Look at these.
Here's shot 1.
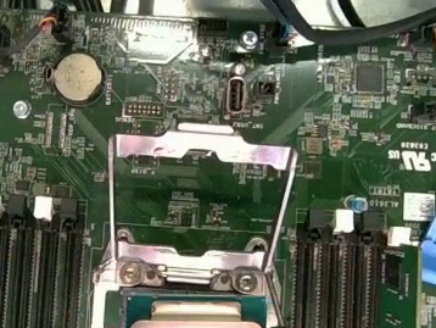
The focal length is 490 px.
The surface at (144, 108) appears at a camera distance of 8 inches.
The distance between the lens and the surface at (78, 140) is 8 inches.
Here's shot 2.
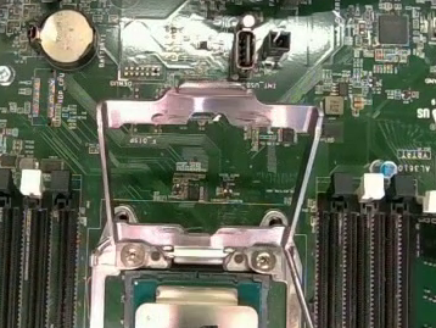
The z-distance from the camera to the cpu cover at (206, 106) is 5 inches.
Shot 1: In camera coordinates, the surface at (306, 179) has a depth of 8 inches.
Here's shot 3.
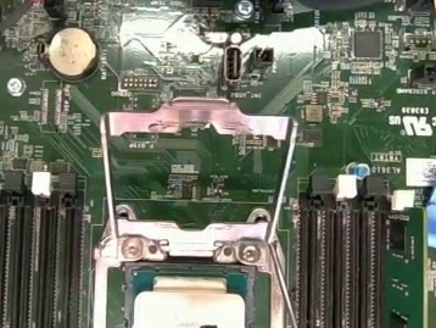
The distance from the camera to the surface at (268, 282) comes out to 8 inches.
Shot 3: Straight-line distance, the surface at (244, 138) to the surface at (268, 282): 2 inches.
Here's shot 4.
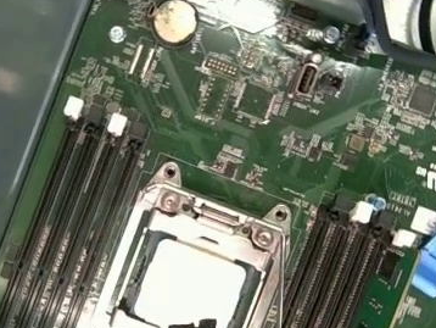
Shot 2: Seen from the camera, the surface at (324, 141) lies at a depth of 7 inches.
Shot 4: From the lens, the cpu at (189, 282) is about 9 inches away.
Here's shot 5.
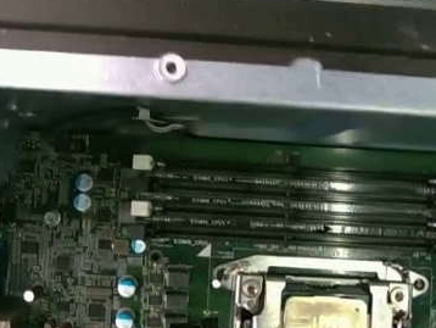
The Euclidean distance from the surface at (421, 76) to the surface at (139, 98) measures 2 inches.
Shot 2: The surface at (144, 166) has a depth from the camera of 7 inches.
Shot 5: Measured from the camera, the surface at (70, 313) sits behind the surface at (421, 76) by 5 inches.
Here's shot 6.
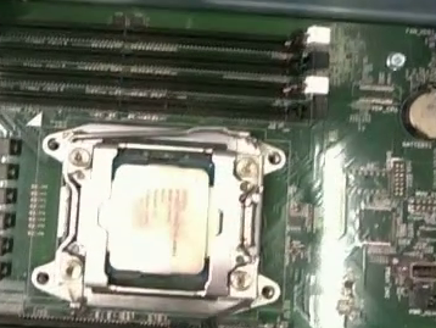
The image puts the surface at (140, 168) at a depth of 8 inches.
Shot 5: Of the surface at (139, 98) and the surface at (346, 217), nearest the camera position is the surface at (139, 98).
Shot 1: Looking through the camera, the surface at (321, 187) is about 8 inches away.
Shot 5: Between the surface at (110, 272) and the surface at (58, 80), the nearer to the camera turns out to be the surface at (58, 80).
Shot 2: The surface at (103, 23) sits 7 inches from the camera.
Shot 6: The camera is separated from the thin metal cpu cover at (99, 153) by 8 inches.
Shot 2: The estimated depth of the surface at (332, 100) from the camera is 7 inches.
